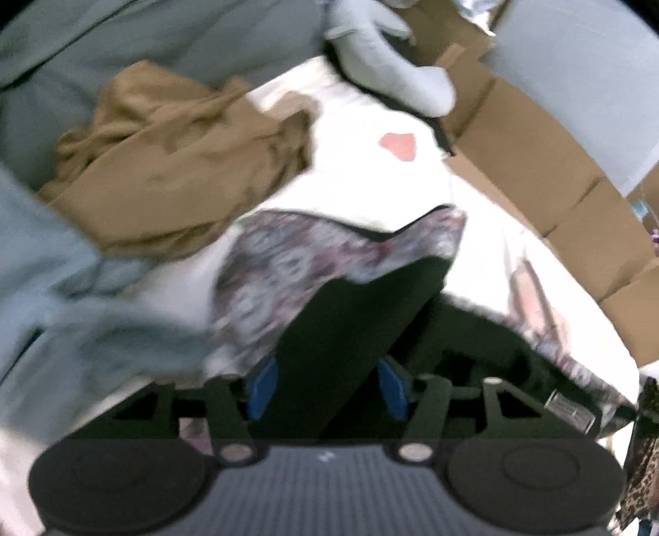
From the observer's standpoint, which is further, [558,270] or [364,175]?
[558,270]

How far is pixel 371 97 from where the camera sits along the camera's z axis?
44.7 cm

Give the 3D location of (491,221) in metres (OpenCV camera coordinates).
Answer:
(0.272, -0.113, 0.446)

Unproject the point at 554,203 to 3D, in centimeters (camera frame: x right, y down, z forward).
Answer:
(47.5, -18.0, 49.2)

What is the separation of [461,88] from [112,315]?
732 mm

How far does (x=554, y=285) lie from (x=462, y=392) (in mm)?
501

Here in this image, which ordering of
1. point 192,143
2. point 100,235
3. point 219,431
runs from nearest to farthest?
1. point 219,431
2. point 100,235
3. point 192,143

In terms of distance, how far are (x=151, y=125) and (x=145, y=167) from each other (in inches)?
2.29

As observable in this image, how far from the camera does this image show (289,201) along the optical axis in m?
0.343

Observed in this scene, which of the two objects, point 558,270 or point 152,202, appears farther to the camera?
point 558,270

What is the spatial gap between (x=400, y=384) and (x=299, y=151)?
342mm

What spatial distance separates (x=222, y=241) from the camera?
30.0 cm

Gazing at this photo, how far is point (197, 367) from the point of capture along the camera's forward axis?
0.724ft

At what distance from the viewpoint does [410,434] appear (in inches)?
2.61

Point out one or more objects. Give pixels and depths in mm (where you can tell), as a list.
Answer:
- white bear-print bedsheet (363, 190): 384 mm
- brown garment (173, 165): 246 mm
- grey-blue garment (54, 264)

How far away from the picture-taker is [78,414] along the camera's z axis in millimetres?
182

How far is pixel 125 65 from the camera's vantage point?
0.237m

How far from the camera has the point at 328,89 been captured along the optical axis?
42.8cm
